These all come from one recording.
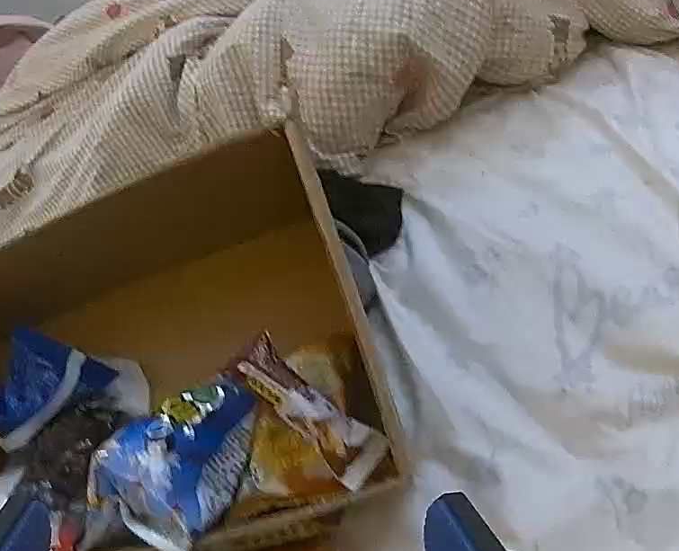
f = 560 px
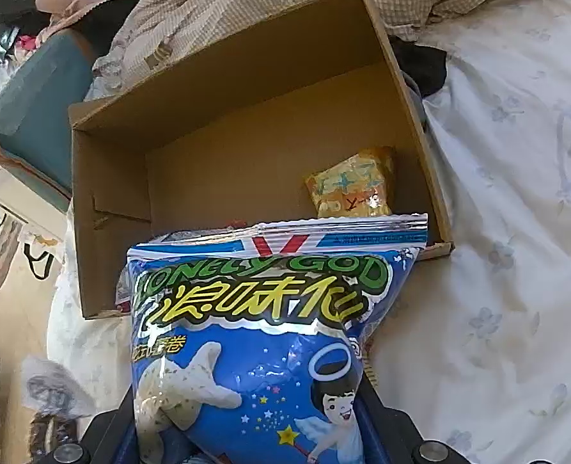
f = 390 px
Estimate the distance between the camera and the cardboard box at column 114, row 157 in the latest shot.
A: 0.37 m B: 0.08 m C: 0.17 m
A
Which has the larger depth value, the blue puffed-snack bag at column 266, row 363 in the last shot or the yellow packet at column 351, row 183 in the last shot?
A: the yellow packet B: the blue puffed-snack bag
A
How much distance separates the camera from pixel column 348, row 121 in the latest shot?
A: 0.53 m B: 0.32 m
B
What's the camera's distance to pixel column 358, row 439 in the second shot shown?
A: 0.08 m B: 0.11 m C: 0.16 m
A
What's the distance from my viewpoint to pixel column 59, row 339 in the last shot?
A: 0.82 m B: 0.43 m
B
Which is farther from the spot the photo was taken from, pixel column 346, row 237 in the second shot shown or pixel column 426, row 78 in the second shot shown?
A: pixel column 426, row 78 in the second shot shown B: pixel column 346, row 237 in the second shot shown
A
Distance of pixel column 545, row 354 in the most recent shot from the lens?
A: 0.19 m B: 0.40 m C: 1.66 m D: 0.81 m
A
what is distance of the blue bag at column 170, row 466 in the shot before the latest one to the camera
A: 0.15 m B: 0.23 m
B
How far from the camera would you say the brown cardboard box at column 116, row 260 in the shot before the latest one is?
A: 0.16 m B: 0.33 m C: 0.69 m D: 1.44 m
B
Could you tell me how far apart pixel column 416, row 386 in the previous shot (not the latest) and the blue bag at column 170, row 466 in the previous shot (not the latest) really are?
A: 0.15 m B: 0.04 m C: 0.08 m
A
